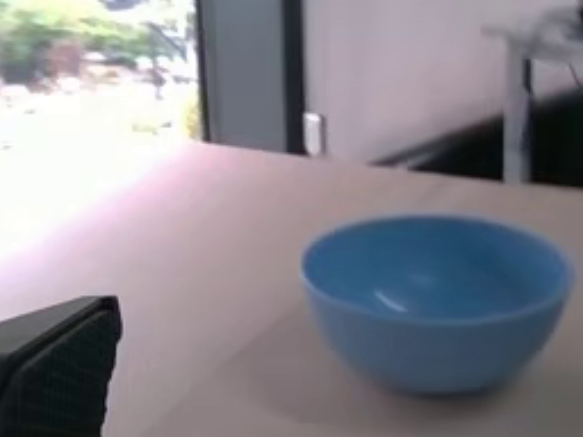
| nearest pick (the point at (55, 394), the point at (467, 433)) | point at (55, 394) |
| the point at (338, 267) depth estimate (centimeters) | 48 |
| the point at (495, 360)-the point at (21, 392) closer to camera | point at (21, 392) |
